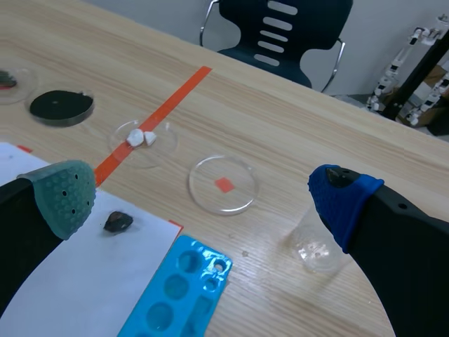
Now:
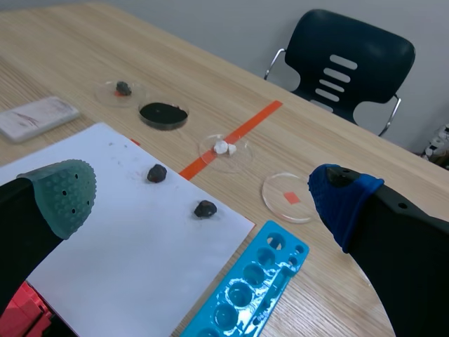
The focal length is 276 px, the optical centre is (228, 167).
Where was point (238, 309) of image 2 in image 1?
out of view
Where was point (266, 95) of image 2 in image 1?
[191, 62]
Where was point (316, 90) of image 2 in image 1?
[259, 42]
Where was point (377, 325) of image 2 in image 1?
[322, 315]
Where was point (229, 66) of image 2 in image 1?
[146, 30]
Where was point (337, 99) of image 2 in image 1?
[282, 50]
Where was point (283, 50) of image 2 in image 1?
[216, 1]
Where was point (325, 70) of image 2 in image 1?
[265, 19]
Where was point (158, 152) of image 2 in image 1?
[57, 156]
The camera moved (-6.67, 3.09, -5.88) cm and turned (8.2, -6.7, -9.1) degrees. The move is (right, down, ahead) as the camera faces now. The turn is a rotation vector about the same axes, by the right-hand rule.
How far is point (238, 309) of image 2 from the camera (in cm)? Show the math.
Match in image 1: out of view, so can't triangulate
Depth ≈ 21.7 cm
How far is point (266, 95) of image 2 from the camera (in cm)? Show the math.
Match in image 1: (191, 62)
Lens distortion: small
With the camera's turn undone = (191, 62) rotated by (-8.2, 6.7, 9.1) degrees = (237, 104)
Disparity in x = 237 − 266 = -29 px
Pixels from centre = 237 − 228 = 9 px
Depth = (focal length × move right − pixels from centre × move ahead) ÷ disparity = (276 × (-6.67) − 9 × (-5.88)) ÷ (-29) = (-1840.92 − (-52.92)) ÷ (-29) = -1788 ÷ (-29) = 61.7 cm
